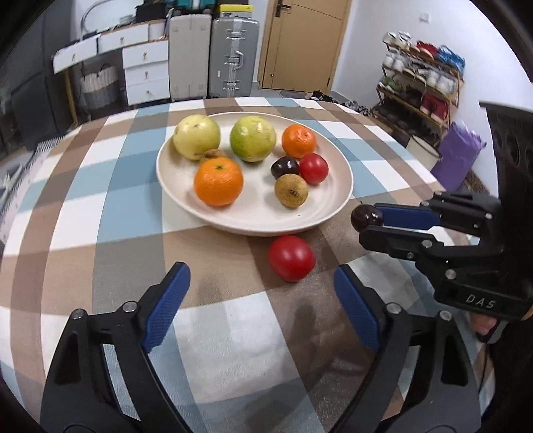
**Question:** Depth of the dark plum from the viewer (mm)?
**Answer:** about 153 millimeters

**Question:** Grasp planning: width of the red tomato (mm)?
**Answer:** about 33 millimeters

